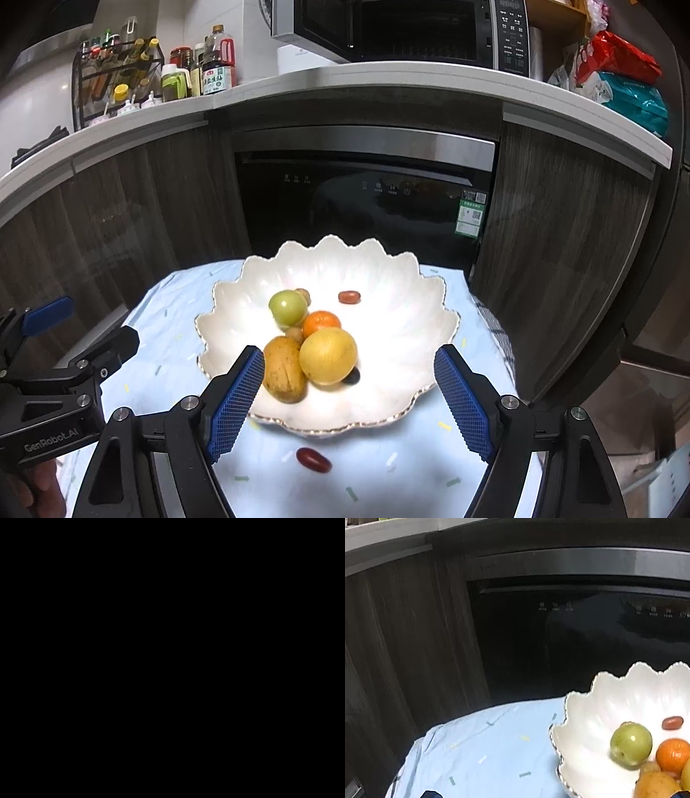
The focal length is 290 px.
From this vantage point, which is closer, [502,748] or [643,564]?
[502,748]

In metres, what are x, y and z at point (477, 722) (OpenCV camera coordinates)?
(-0.060, 0.095, 0.421)

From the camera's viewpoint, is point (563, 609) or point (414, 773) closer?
point (414, 773)

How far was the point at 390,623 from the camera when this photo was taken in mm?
496

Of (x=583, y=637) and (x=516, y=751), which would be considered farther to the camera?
(x=583, y=637)

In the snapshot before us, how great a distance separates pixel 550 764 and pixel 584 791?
0.289 ft

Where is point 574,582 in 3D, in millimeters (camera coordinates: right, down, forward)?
(102, -146, 524)

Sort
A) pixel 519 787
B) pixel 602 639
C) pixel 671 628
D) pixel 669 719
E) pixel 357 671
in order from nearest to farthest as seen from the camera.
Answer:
pixel 519 787 → pixel 669 719 → pixel 357 671 → pixel 671 628 → pixel 602 639

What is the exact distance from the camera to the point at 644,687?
365 millimetres

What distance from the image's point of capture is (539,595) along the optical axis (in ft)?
1.851

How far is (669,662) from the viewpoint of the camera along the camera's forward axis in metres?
0.504

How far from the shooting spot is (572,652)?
59.1 centimetres

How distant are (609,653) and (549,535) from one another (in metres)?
0.261

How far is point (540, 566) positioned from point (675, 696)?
340 millimetres

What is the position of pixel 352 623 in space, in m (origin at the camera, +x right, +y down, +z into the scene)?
(-0.272, -0.069, 0.420)

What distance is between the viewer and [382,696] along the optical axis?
486mm

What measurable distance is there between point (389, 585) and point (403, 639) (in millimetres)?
110

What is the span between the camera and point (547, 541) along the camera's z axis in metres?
0.510

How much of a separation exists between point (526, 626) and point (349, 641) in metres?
0.352

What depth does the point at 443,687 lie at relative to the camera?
64.6cm

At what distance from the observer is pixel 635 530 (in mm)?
432

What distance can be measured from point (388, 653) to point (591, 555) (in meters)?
0.401

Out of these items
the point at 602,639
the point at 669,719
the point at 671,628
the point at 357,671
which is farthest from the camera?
the point at 602,639
